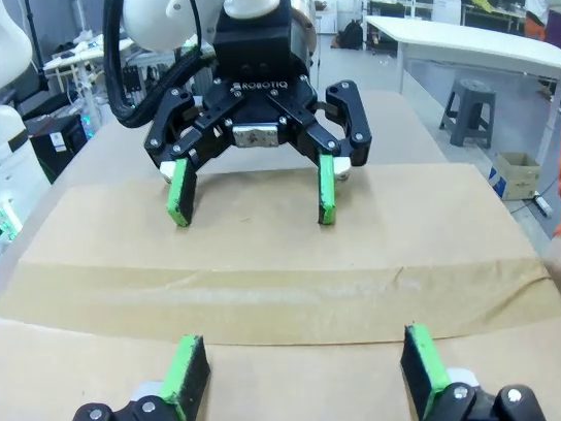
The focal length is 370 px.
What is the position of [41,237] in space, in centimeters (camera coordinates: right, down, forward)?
(-17.5, 1.8, 23.5)

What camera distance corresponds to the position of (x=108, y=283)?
0.196 metres

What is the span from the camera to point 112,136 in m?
0.619

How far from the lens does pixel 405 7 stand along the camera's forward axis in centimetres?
379.2

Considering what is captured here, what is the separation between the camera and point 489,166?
2005 mm

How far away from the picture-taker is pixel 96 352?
0.157 m

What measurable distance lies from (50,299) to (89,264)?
0.034 metres

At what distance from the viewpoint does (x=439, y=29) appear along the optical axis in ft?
4.755

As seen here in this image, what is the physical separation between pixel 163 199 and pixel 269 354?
14.8cm

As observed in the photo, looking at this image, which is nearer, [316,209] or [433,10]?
[316,209]

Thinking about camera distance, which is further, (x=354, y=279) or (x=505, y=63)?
(x=505, y=63)

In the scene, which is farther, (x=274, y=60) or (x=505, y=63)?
(x=505, y=63)

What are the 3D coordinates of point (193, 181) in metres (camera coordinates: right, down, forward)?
(-0.058, -0.020, 0.243)

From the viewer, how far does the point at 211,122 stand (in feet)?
0.774

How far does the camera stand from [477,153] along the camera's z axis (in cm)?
213.6

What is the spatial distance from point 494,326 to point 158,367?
0.160 m

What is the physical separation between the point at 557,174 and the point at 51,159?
9.966 ft

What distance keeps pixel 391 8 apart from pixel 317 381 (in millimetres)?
4620

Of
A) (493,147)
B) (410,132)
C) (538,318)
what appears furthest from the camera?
(493,147)

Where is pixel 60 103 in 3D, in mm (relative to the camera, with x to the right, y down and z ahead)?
(-1632, -812, 2367)

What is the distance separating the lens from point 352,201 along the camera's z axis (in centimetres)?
24.1

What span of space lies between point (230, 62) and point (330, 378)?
0.668 feet

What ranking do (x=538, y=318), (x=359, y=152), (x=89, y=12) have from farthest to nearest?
(x=89, y=12) > (x=359, y=152) > (x=538, y=318)
